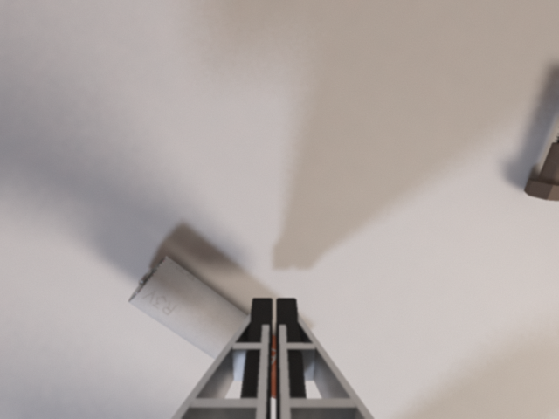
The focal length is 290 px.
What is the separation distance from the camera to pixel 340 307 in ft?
0.383

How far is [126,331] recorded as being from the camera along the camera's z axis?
4.63 inches

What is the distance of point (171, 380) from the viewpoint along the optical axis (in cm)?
12.7

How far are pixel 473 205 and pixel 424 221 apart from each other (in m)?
0.017

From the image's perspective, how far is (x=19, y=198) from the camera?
0.322 feet

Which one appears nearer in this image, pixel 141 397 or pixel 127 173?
pixel 127 173

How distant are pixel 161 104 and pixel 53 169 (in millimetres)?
42

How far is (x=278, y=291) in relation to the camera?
0.113m

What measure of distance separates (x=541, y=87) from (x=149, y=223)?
0.133 m

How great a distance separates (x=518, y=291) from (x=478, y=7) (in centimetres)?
10.3

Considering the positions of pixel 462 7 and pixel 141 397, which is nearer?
pixel 462 7

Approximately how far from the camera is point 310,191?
3.94 inches

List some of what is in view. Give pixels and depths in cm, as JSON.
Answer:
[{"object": "battery", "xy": [190, 309], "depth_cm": 9.5}]

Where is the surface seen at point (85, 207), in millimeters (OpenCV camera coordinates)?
(-66, -1, 100)

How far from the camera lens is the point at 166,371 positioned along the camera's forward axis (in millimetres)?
125

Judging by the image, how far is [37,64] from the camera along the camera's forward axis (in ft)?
0.278

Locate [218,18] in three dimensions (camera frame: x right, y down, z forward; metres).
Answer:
(-0.017, -0.053, 0.082)

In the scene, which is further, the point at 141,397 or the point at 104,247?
the point at 141,397
